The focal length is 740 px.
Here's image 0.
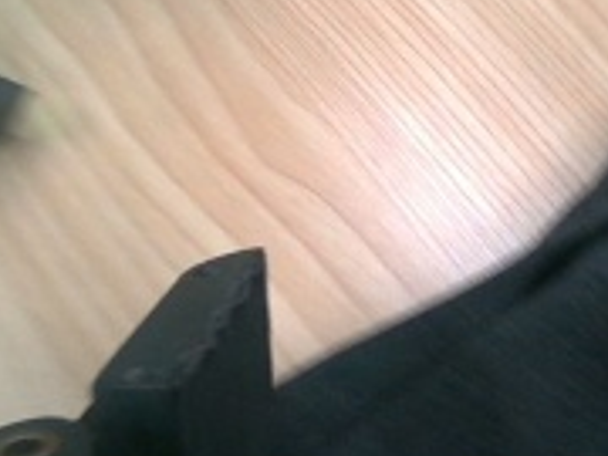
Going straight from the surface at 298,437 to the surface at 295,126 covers eight centimetres.
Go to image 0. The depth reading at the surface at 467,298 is sixteen centimetres.
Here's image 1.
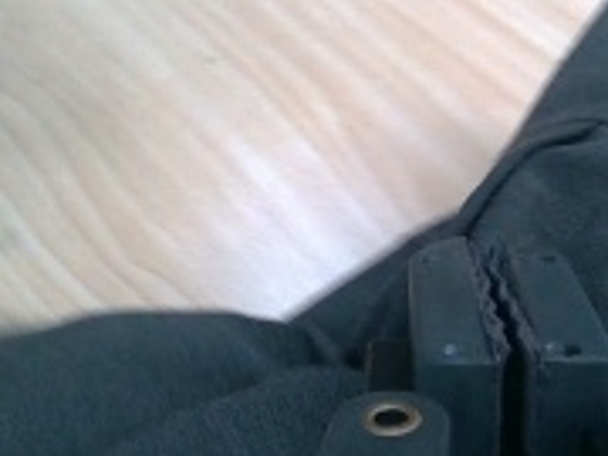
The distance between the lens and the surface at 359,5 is thirty-eight centimetres.
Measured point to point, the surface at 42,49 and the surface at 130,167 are nine centimetres apart.
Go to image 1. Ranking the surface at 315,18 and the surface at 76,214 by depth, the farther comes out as the surface at 315,18.
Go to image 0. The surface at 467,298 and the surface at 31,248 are eleven centimetres apart.
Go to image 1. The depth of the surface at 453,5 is thirty-eight centimetres.
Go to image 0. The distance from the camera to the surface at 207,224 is nineteen centimetres.
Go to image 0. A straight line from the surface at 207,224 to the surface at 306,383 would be five centimetres long.
